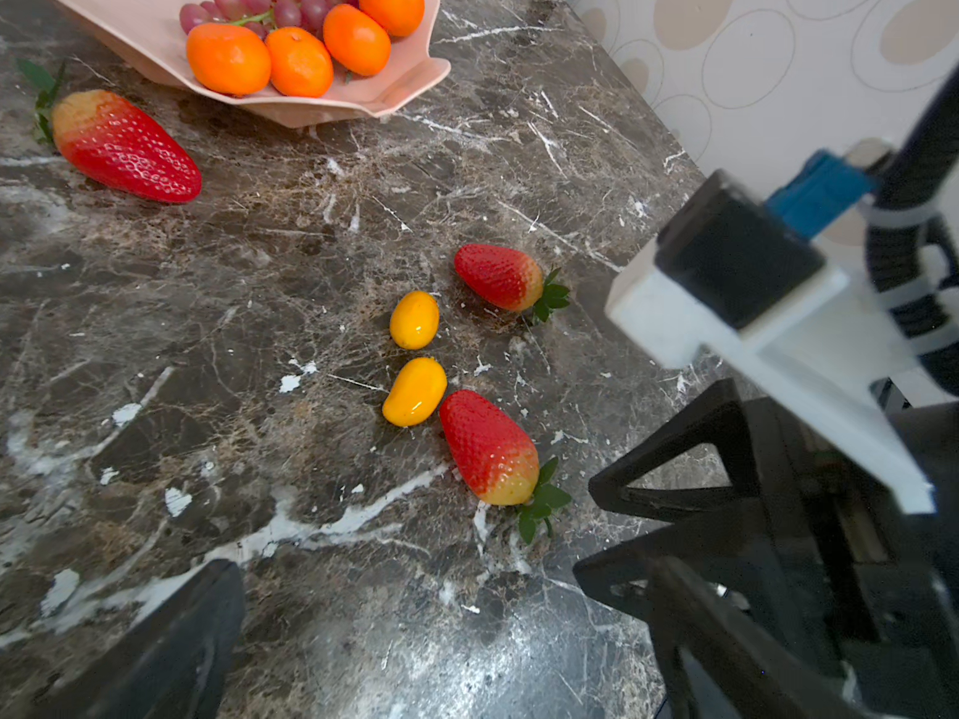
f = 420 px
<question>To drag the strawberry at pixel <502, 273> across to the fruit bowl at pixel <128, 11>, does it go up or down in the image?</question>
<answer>up</answer>
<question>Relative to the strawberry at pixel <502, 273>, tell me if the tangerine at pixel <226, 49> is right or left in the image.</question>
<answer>left</answer>
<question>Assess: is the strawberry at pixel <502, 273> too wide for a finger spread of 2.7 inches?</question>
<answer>No</answer>
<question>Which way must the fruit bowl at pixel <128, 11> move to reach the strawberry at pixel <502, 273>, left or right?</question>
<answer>right</answer>
